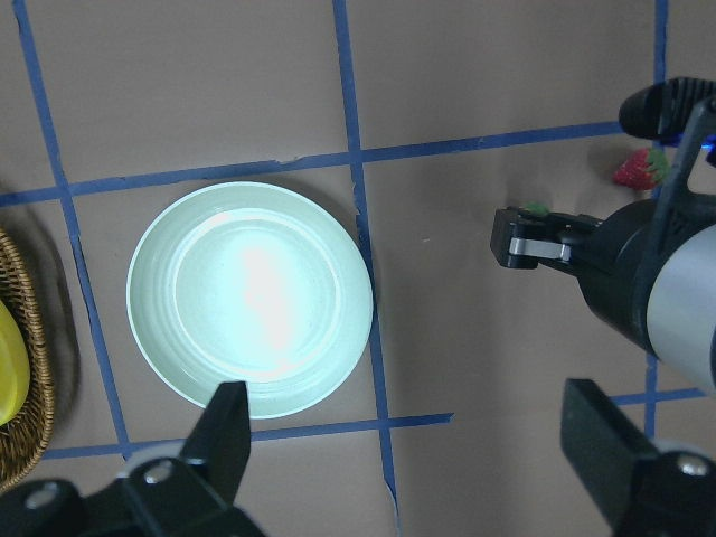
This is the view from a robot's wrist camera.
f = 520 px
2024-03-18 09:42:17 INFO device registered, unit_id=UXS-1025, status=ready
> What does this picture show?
It shows a view from above of an empty pale plate on a surface with blue grid lines, with a woven basket, a strawberry and robotic equipment around it.
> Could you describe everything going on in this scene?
A pale, empty round plate sits on a greyish surface marked with a grid of blue lines, with part of a woven basket holding something yellow at the left edge. On the right, a black and white robotic device reaches into view near a red strawberry with green leaves. Dark gripper fingers show at the bottom of the picture.
> The spot at pixel x=313, y=480: less than 90 centimeters from camera? Return a boolean.
True
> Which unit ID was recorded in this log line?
The unit ID is UXS-1025.
> distance camera the spot at pixel x=338, y=299
Report lengths in centimeters.
43.3
> I'd like the distance from the camera to the plate located at x=248, y=297. Report lengths in centimeters.
43.7
